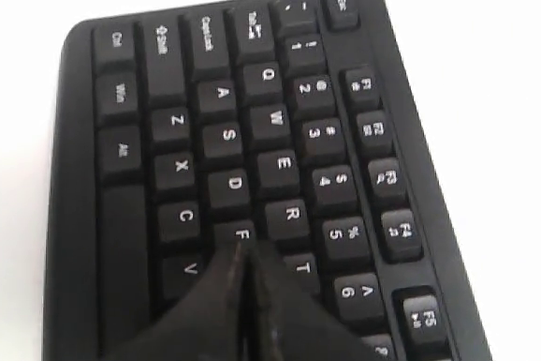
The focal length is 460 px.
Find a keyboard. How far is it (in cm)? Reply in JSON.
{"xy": [256, 117], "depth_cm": 17.6}
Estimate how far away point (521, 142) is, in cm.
19.2
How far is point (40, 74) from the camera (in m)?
0.207
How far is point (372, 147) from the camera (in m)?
0.171
